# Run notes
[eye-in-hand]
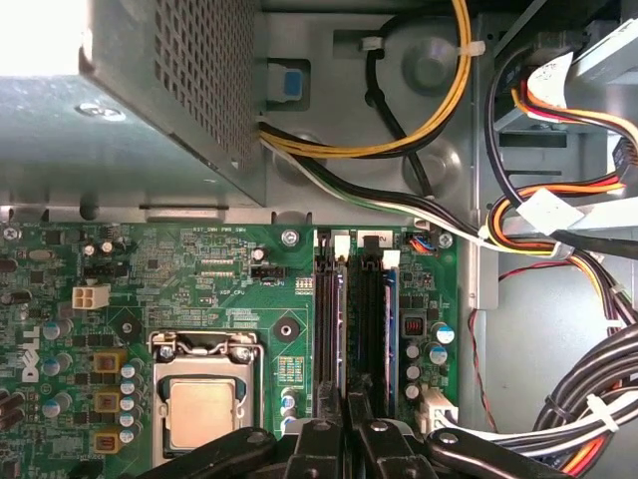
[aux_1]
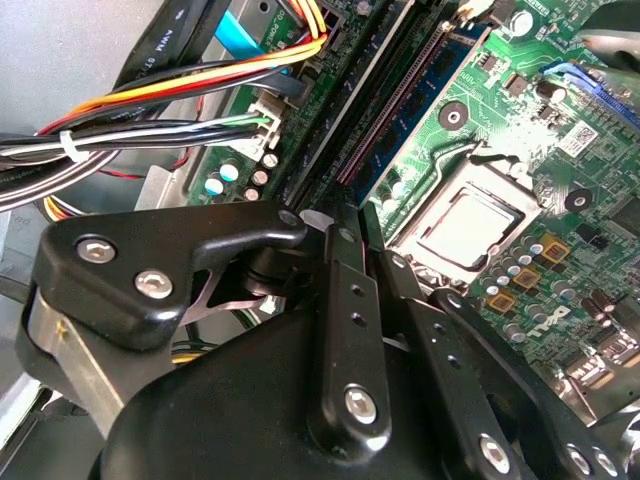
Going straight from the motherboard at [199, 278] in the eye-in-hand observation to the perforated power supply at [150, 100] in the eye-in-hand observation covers 13 cm.
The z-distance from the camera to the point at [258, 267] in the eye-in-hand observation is 18 cm.
